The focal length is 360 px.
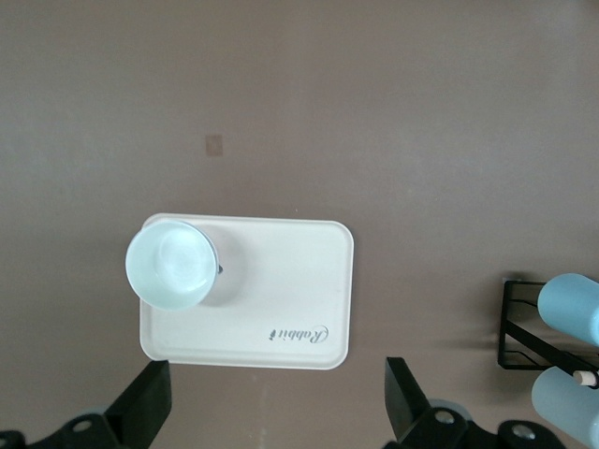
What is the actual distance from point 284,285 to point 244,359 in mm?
128

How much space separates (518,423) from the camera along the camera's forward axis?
0.10 m

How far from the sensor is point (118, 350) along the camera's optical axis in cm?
54.5

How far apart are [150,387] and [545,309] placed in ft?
1.59

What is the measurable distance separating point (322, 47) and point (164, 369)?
0.49 m

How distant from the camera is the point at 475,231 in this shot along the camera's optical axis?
20.79 inches

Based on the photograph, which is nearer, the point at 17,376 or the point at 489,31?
the point at 489,31

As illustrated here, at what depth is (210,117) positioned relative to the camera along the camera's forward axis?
517 mm

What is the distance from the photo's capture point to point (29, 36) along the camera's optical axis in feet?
1.67

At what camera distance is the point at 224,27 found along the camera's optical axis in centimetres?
50.7

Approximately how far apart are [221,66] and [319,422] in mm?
546

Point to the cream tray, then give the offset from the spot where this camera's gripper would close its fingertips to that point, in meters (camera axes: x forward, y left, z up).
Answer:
[282,308], offset (0.373, 0.020, -0.056)

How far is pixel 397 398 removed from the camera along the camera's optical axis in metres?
0.13

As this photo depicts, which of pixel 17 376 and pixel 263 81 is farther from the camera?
pixel 17 376

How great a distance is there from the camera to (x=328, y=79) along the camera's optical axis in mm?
512

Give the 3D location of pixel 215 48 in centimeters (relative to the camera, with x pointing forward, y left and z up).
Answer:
(51.0, 12.3, 25.5)

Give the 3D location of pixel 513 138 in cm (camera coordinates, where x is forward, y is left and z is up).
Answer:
(51.7, -30.3, 12.9)

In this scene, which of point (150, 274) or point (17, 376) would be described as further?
point (17, 376)
